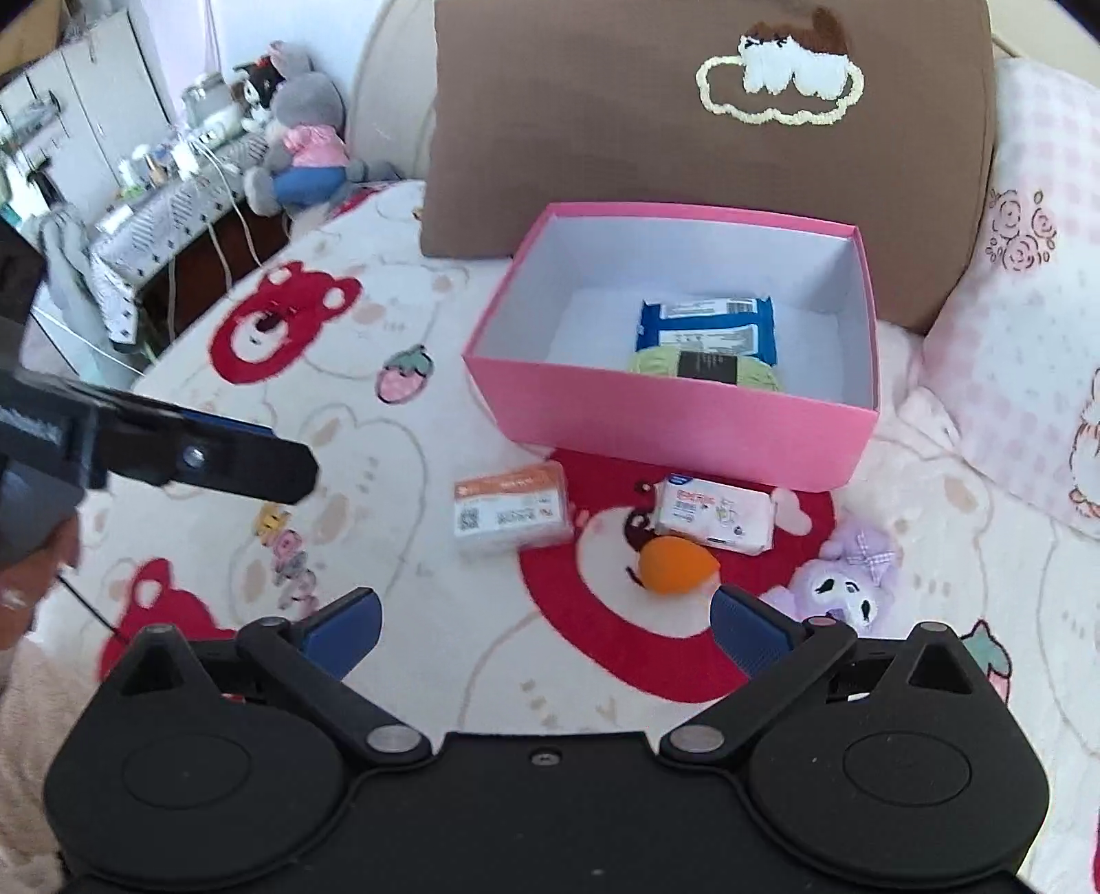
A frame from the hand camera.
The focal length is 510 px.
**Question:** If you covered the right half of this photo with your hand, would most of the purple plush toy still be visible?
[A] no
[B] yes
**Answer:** A

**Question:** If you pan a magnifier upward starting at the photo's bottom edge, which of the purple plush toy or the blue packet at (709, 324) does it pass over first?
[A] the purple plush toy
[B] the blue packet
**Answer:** A

